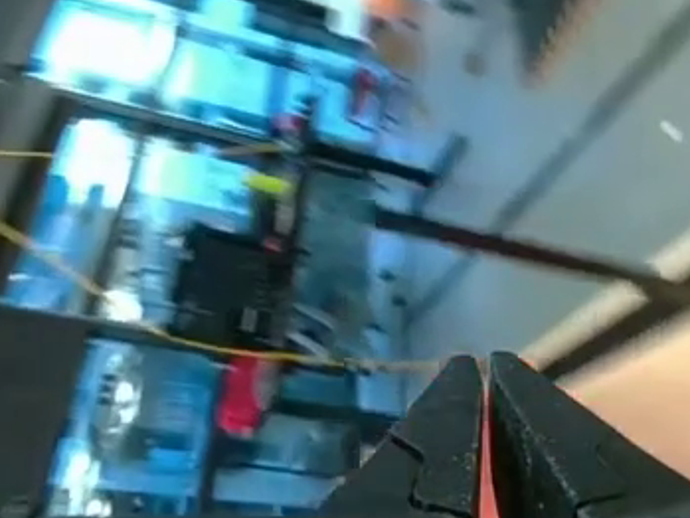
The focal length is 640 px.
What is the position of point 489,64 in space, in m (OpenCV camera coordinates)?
(0.716, -0.960, 3.113)

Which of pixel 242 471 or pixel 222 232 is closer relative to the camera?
pixel 222 232

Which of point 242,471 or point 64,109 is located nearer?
point 242,471

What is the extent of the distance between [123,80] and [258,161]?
3.354ft

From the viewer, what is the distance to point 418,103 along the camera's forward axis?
13.862 ft

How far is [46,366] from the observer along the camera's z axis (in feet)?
11.95

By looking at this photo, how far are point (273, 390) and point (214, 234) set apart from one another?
0.65 metres

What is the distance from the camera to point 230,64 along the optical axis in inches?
185.83

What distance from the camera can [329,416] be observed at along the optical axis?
281.5cm

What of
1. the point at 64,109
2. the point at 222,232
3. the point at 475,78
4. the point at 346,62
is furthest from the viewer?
the point at 346,62

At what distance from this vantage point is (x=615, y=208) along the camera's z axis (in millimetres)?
1825

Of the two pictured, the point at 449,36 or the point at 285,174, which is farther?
the point at 449,36

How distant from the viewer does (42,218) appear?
3.96 m

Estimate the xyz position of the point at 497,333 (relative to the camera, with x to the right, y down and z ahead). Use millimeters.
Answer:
(586, 284, 2404)

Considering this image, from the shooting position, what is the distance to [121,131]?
431.6 cm

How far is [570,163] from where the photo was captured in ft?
7.06

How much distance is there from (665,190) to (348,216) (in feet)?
8.91

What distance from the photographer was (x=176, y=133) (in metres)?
4.40

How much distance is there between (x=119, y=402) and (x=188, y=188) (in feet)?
4.62

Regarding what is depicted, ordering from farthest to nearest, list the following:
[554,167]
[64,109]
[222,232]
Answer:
[64,109] → [222,232] → [554,167]

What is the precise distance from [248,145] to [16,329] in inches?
70.73

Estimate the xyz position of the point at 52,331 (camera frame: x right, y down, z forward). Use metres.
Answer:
(-1.602, 0.401, 3.738)

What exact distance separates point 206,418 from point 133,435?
0.38 metres
